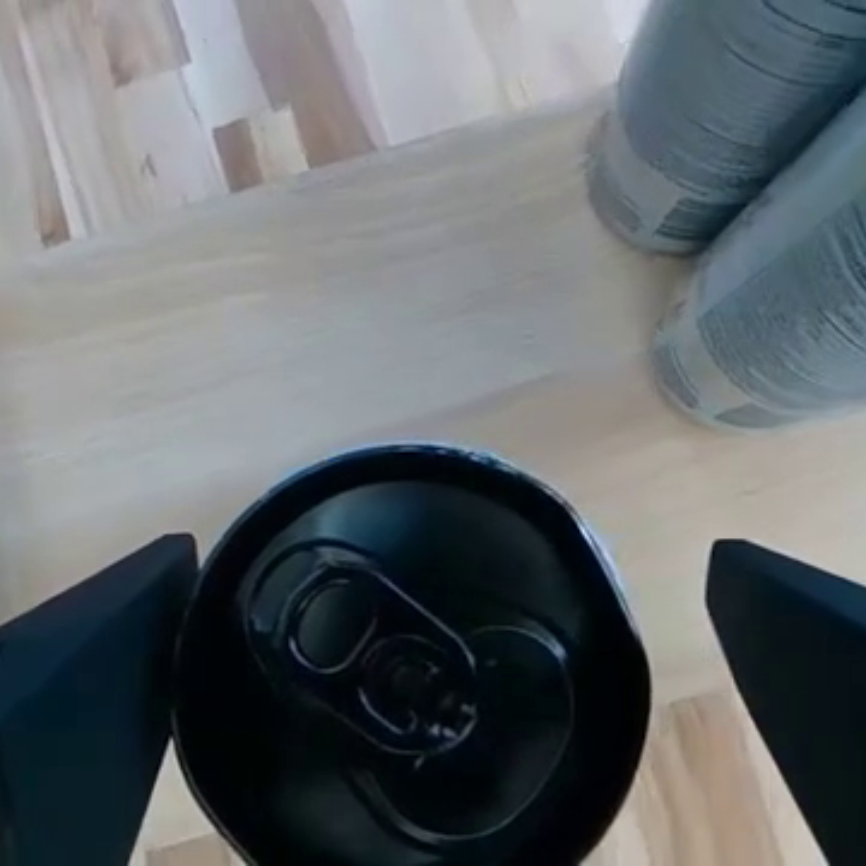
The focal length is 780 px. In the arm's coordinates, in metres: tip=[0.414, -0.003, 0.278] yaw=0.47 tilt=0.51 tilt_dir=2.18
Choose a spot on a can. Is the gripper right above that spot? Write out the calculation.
Can: at (417, 655)
Going straight down, the gripper lands at: (476, 564)
Error right in the picture ≈ -0.007 m
Error up in the picture ≈ -0.010 m
Picture right, in the arm's axes = (cos(yaw), sin(yaw)) = (cos(0.47), sin(0.47)) = (0.892, 0.453)
Picture up, in the arm's axes = (-sin(yaw), cos(yaw)) = (-0.453, 0.892)
Move = error right * picture right + error up * picture up = -0.007 * (0.892, 0.453) + (-0.010) * (-0.453, 0.892) = (-0.002, -0.012) m
Target = tip + move = (0.414, -0.003) + (-0.002, -0.012) = (0.412, -0.015) m
Distance to move = sqrt((-0.002)^2 + (-0.012)^2) = 0.012 m
Lined up (within 0.02 m)? 0.012 < 0.02, so yes
